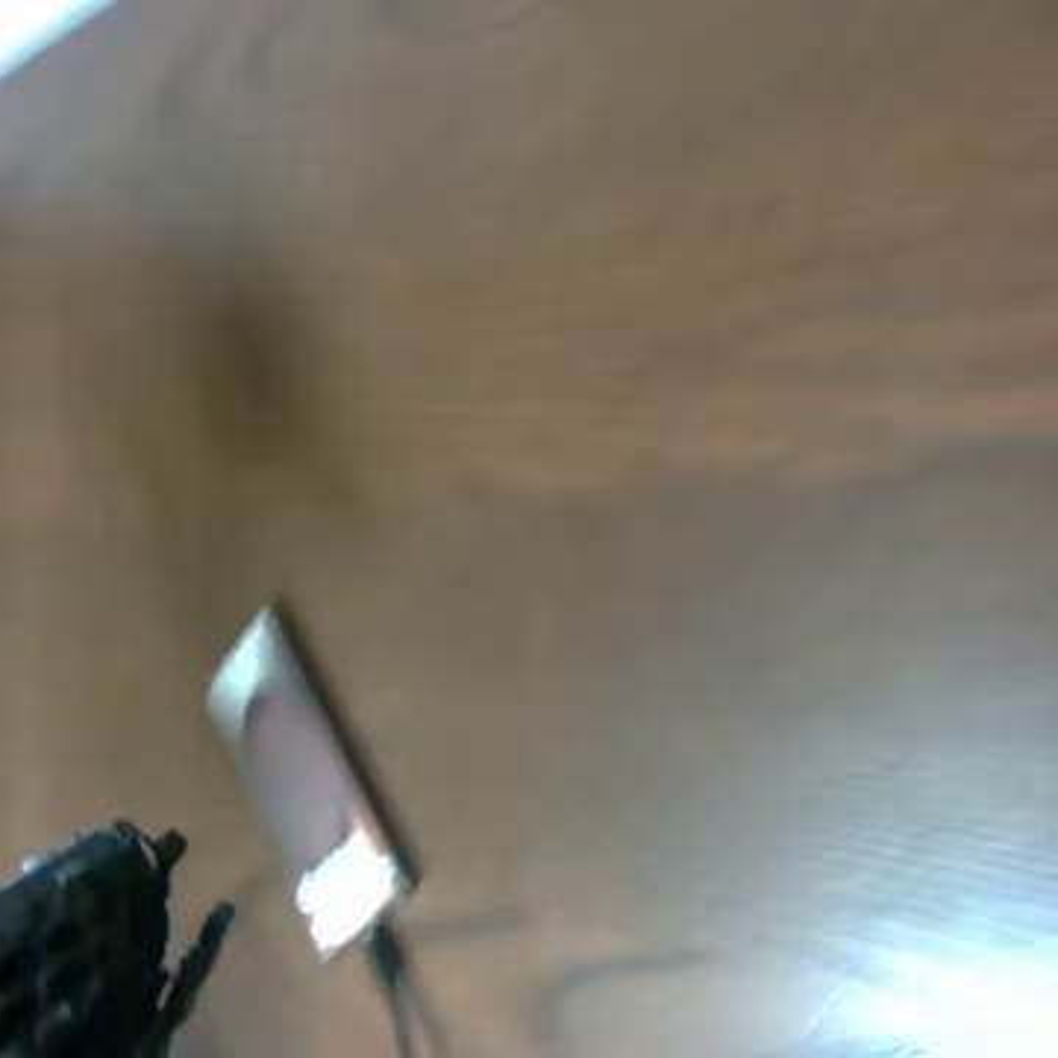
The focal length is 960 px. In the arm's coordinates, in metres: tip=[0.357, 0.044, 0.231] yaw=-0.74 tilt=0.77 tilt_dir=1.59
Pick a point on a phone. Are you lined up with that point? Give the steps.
Phone: pixel (307, 777)
Going straight down, the gripper lands at: (1034, 705)
Gap right in the image ≈ -0.338 m
Gap up in the image ≈ -0.053 m
Image right, in the arm's axes = (cos(yaw), sin(yaw)) = (cos(-0.74), sin(-0.74)) = (0.738, -0.674)
Image up, in the arm's axes = (-sin(yaw), cos(yaw)) = (0.674, 0.738)
Move = gap right × image right + gap up × image up = -0.338 × (0.738, -0.674) + (-0.053) × (0.674, 0.738) = (-0.285, 0.189) m
Target = tip + move = (0.357, 0.044) + (-0.285, 0.189) = (0.072, 0.233) m
Length of the move = √((-0.285)² + 0.189²) = 0.342 m
Lined up (within 0.02 m)? 0.342 ≥ 0.02, so no
